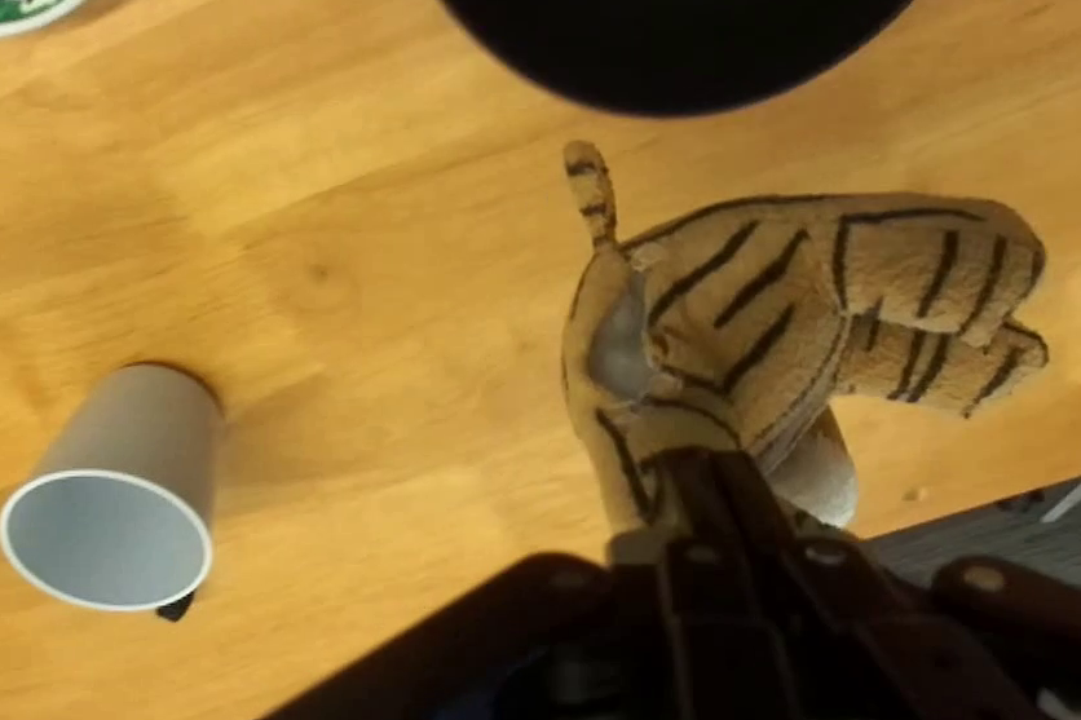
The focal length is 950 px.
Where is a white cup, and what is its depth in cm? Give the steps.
Position in the image: (105, 520)
Edge pixels: (60, 597), (215, 398)
Span in pixels = sqrt((215 - 60)**2 + (597 - 398)**2) = 252 px
Actual span ~ 10.2 cm
Distance = focal length * actual span / span in pixels = 950 * 10.2 / 252 = 38.5 cm
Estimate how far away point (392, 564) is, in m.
0.510
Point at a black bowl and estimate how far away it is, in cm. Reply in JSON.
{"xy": [657, 29], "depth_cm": 30.9}
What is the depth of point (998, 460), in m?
0.486
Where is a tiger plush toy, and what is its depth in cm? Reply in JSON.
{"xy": [794, 300], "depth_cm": 18.6}
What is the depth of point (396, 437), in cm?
45.4
